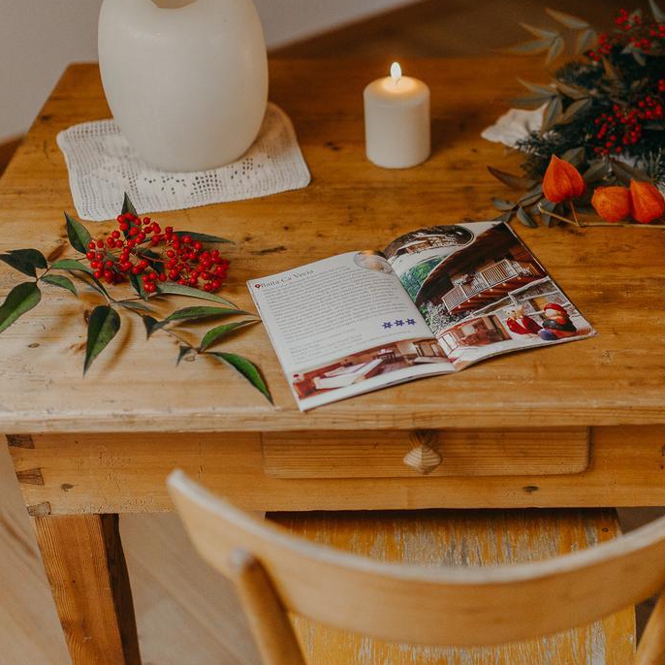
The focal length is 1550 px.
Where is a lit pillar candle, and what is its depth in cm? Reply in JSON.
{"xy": [396, 120], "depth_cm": 171.8}
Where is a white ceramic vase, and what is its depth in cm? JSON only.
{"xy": [184, 64], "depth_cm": 164.1}
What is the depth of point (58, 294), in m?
1.551
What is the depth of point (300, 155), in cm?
177.5
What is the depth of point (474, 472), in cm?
151.7
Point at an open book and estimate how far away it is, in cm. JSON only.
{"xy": [410, 311], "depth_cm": 151.1}
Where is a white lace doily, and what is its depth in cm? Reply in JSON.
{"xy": [175, 190], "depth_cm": 171.3}
